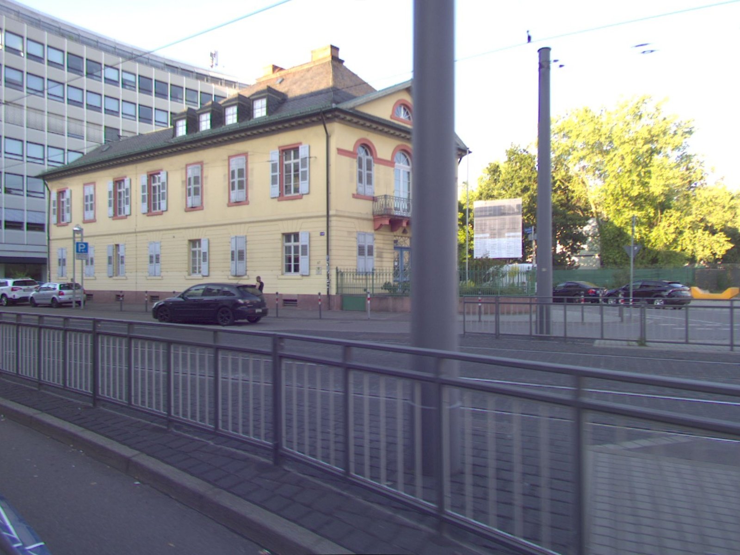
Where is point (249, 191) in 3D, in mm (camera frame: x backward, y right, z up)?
(-23703, -6261, 4324)

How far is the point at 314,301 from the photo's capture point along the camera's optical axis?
2167 cm

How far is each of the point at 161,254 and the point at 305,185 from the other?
1123cm

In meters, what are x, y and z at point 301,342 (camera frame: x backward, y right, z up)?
(-10.24, -1.53, -1.41)

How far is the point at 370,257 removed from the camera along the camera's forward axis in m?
22.6

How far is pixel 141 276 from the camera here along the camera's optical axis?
92.5 ft

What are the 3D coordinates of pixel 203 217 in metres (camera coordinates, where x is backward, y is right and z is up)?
(-25.43, -9.27, 3.24)

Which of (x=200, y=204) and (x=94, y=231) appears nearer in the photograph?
(x=200, y=204)

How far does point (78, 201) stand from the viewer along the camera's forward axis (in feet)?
104

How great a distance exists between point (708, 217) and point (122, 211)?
57.1 meters

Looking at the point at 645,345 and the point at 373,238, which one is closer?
the point at 645,345

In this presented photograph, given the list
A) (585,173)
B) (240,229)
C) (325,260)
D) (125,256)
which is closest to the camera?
(325,260)

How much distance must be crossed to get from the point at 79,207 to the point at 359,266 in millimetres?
22231

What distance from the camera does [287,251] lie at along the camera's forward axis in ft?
76.6

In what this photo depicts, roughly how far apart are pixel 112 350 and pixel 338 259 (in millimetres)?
12709

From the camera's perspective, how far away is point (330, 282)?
21.2 meters

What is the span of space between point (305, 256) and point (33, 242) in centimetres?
3684

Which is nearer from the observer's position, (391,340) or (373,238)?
(391,340)

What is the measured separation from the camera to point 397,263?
24.4m

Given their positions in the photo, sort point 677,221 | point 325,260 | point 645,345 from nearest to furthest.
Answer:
1. point 645,345
2. point 325,260
3. point 677,221

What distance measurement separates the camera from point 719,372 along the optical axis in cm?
669

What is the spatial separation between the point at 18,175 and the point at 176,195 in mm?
27667

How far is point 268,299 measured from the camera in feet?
49.9
